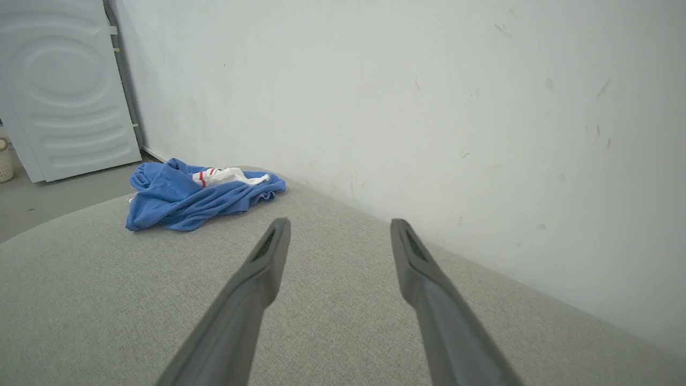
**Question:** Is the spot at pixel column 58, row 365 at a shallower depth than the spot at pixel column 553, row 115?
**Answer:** yes

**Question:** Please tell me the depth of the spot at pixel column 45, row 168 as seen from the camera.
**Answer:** 121.8 centimetres

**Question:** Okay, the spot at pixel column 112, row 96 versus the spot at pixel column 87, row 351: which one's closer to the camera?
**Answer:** the spot at pixel column 87, row 351

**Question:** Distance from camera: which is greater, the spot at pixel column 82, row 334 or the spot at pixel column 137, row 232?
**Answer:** the spot at pixel column 137, row 232

